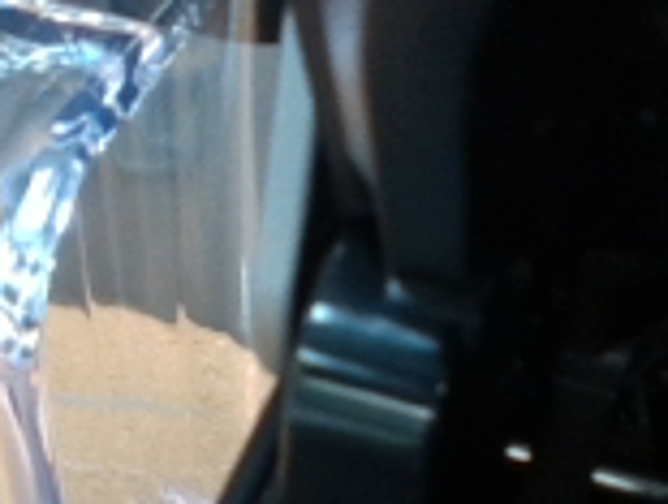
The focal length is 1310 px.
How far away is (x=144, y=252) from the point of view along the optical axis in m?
0.163

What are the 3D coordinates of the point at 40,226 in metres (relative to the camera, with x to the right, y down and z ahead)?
(-0.031, -0.003, 0.140)

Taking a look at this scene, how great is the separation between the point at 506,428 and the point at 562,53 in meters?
0.059

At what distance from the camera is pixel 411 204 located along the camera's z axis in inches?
2.81

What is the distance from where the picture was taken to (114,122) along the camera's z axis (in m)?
0.148

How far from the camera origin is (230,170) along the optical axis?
0.546 ft

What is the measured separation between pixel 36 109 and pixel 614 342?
0.233 feet

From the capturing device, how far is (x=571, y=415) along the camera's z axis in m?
0.112

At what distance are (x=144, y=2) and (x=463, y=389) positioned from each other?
0.245 ft

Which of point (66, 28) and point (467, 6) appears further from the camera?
point (66, 28)

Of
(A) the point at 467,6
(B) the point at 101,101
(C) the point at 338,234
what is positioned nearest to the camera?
(A) the point at 467,6

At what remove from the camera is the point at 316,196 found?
9.7 cm

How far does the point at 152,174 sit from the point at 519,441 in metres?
0.062

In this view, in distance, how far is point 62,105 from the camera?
0.481 feet

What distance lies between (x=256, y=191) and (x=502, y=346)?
73mm

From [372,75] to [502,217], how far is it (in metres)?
0.015

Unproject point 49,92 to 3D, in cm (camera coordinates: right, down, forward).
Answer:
(-3.2, -1.8, 14.8)

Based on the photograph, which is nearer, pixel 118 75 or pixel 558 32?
pixel 558 32

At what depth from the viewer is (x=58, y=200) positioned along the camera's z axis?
0.463 feet

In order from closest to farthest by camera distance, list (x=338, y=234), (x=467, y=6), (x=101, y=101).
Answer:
1. (x=467, y=6)
2. (x=338, y=234)
3. (x=101, y=101)

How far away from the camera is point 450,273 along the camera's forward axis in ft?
0.257

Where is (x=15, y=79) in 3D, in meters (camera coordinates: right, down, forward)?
(-0.036, -0.019, 0.149)
